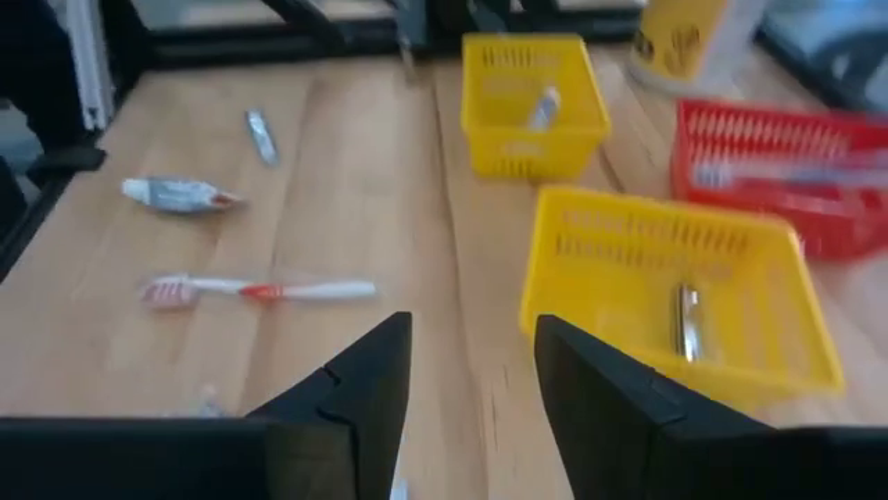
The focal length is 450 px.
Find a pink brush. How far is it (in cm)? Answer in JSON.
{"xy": [174, 290], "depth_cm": 30.8}
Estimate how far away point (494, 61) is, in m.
0.442
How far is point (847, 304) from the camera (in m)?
0.301
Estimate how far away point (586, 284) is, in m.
0.312
